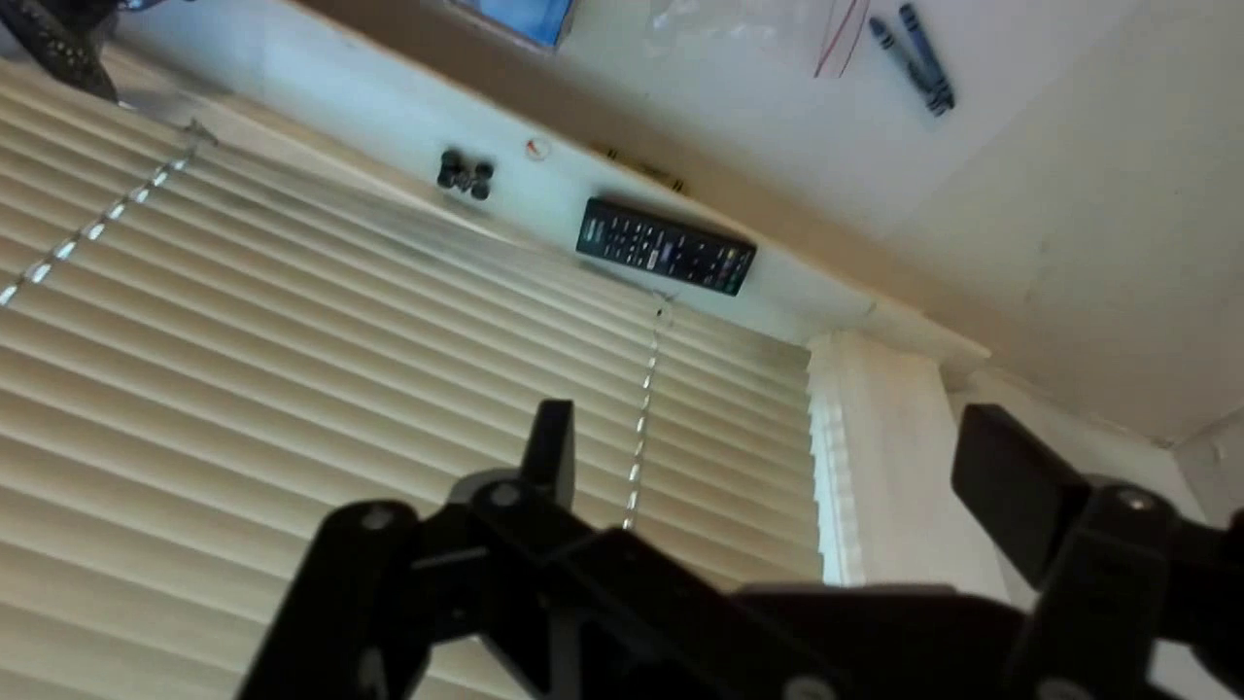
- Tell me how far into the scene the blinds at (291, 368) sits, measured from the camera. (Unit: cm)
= 39.9
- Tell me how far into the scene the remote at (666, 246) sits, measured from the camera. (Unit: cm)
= 53.7
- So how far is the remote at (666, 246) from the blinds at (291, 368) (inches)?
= 10.7
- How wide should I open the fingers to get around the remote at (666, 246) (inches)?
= 1.6
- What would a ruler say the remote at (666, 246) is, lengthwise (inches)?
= 5.1
